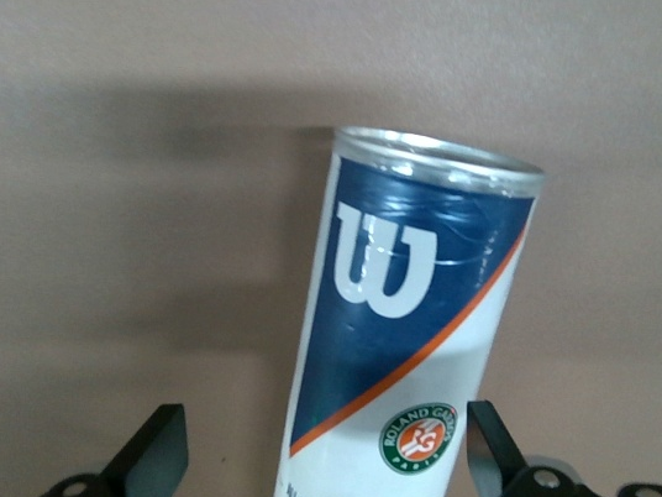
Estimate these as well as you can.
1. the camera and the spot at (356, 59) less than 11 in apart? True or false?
True
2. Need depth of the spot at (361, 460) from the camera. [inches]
6.7 in
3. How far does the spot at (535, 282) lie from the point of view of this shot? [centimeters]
21.6 cm
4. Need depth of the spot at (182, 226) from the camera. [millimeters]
215 mm
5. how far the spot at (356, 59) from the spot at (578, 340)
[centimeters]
16.7 cm
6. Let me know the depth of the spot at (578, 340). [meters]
0.225 m
